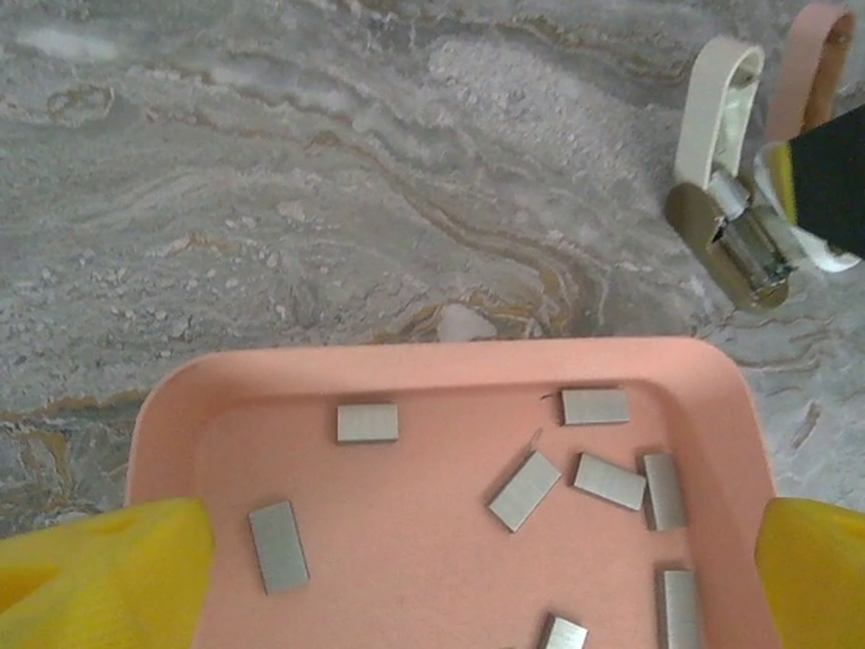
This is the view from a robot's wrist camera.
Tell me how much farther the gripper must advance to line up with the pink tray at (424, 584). ~0.067 m
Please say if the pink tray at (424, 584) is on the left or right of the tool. Left
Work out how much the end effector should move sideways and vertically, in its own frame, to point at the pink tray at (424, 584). Left: 0.018 m, then down: 0.092 m
